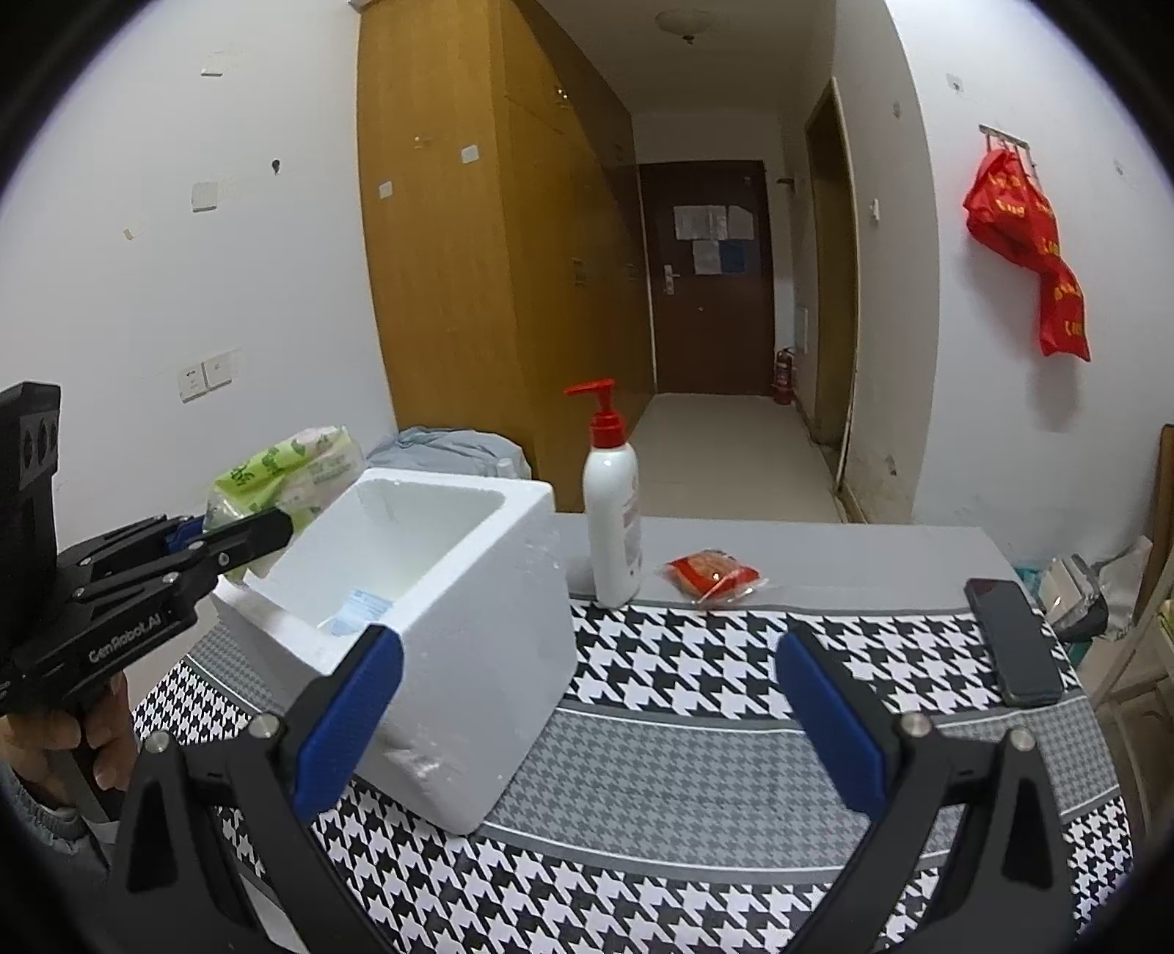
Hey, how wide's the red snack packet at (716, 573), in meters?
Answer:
0.074 meters
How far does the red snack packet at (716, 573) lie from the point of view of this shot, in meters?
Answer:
0.394 meters
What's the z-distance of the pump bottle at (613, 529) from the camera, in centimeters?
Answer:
36.6 centimeters
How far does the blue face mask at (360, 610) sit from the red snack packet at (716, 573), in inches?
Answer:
11.7 inches
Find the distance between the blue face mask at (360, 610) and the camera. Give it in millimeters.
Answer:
272 millimeters
